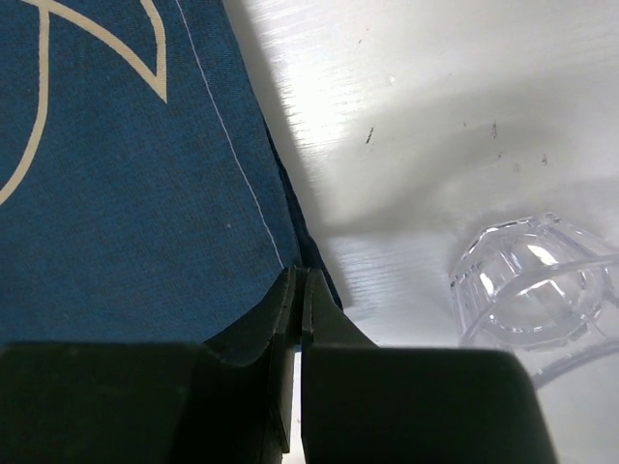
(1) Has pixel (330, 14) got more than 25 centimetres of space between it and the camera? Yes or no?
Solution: No
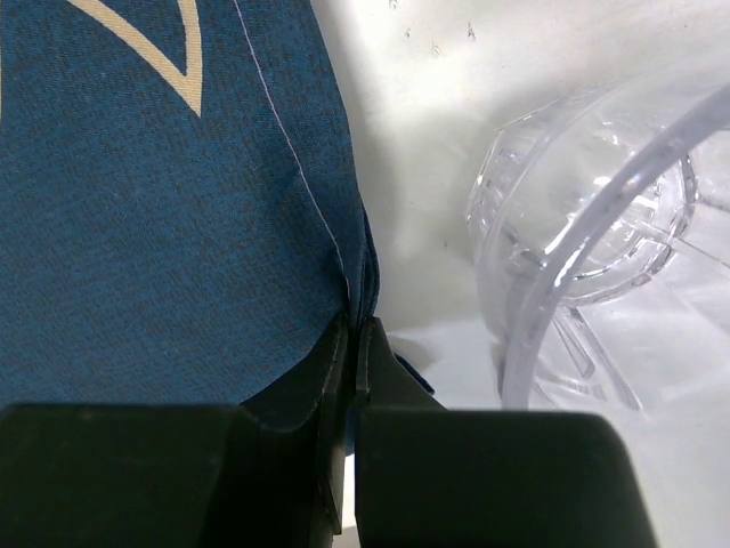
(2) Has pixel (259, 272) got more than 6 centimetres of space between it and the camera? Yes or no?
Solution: Yes
